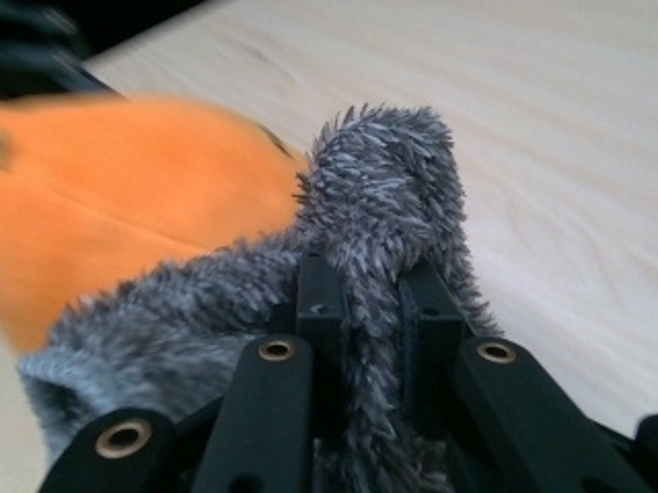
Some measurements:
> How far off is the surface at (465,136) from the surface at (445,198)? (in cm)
17.4
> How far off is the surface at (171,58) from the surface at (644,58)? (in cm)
38.9
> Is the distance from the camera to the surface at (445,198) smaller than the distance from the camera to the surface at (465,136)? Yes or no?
yes
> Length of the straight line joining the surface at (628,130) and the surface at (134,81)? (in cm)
40.3
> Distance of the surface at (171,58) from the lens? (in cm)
43.7
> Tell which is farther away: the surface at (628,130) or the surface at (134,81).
surface at (134,81)
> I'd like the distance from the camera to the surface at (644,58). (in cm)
26.5
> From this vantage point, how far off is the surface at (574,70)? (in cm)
27.2
